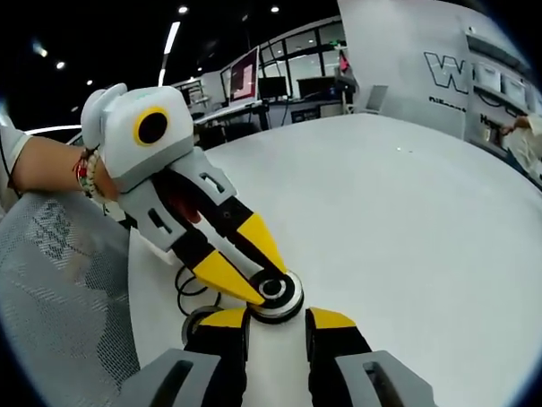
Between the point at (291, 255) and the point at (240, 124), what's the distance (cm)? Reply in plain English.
The point at (291, 255) and the point at (240, 124) are 263.2 centimetres apart.
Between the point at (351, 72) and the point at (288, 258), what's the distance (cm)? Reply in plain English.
The point at (351, 72) and the point at (288, 258) are 255.1 centimetres apart.
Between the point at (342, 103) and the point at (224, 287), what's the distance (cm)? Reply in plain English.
The point at (342, 103) and the point at (224, 287) are 259.2 centimetres apart.
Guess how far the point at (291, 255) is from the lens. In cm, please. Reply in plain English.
The point at (291, 255) has a depth from the camera of 17.1 centimetres.
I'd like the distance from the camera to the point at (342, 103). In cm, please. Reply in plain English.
The point at (342, 103) appears at a camera distance of 209.7 centimetres.
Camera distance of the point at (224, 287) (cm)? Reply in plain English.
The z-distance from the camera to the point at (224, 287) is 10.6 centimetres.
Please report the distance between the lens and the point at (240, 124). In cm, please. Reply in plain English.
The point at (240, 124) lies at roughly 248.6 centimetres from the camera.
